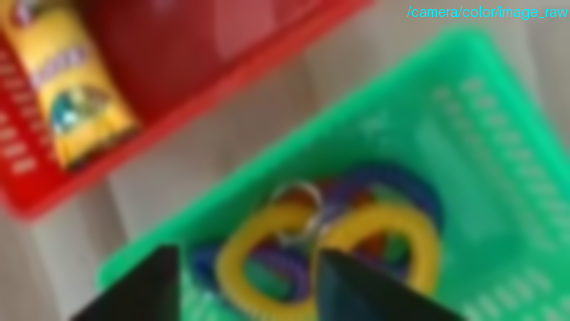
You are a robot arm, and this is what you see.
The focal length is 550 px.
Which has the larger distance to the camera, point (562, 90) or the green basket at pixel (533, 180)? Point (562, 90)
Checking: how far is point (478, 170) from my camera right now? ~9.2 inches
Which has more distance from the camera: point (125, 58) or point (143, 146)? Point (125, 58)
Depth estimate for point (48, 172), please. ~8.2 inches
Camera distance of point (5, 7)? ~8.1 inches
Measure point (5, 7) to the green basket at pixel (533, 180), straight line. ~8.0 inches
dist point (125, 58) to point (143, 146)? ~2.7 inches
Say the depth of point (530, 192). ~8.2 inches
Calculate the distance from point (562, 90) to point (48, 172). ~8.1 inches
